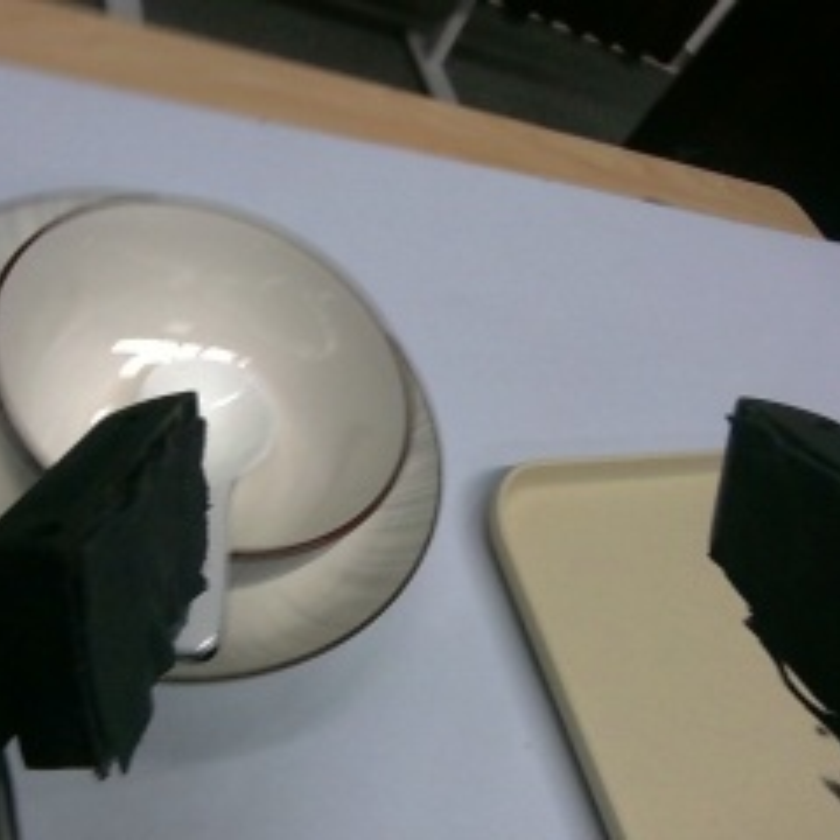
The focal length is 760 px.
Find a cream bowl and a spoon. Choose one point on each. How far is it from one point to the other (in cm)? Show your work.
Cream bowl: at (159, 281), depth ≈ 23.5 cm
Spoon: at (236, 407), depth ≈ 25.3 cm
Difference across the image ≈ 4.4 cm
Depth difference = 25.3 - 23.5 = 1.8 cm
Straight-line distance = √(difference across the image² + depth difference²) = √(4.4² + 1.8²) = 4.8 cm
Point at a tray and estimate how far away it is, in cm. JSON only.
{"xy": [708, 761], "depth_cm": 28.6}
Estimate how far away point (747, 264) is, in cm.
57.1
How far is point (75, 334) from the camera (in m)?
0.218
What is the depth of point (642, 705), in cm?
28.6
